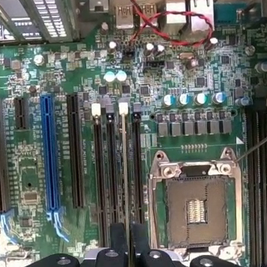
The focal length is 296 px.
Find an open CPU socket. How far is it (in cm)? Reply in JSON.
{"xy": [194, 207], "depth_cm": 24.4}
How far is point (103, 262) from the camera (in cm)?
10.4
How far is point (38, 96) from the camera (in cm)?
23.9
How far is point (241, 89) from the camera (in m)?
0.240
